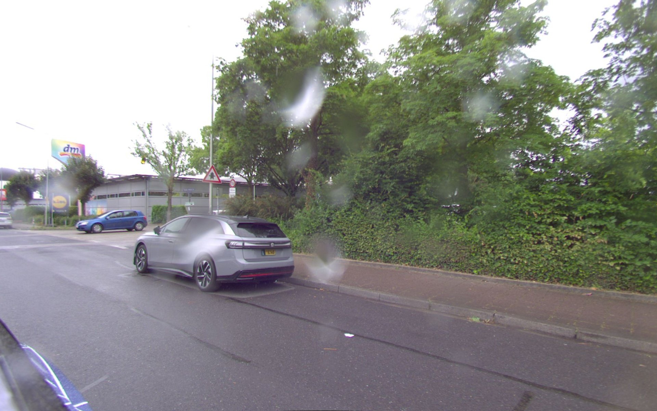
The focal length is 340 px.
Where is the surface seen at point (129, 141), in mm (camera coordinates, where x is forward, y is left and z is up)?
(29710, 16877, 5263)

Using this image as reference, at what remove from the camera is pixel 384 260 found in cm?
915

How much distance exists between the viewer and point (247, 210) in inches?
589

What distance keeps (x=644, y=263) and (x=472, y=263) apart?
2.82m

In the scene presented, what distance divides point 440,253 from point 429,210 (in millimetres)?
1605

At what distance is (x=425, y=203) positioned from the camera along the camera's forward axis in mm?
9445

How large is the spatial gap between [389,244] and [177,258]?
16.9 feet

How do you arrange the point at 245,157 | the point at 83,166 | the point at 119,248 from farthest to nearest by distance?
the point at 83,166 > the point at 245,157 > the point at 119,248

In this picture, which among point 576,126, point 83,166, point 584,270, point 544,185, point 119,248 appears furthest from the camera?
point 83,166

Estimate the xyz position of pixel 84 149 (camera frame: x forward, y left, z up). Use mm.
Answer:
(36091, 25312, 5598)

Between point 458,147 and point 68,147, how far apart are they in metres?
39.2

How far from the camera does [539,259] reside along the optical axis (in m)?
6.78

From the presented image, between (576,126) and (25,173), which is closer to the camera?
(576,126)

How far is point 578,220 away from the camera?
6932 millimetres

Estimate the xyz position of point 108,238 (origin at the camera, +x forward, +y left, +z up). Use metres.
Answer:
(19.59, 12.32, -1.92)

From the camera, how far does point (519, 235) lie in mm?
7011

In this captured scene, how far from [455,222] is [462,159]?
7.92 feet

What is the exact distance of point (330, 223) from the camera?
10618 millimetres

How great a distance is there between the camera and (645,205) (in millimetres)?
6212

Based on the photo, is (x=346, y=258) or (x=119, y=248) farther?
(x=119, y=248)

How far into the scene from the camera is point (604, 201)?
6800 millimetres

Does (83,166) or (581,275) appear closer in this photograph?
(581,275)

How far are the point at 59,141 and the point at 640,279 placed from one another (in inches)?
1710
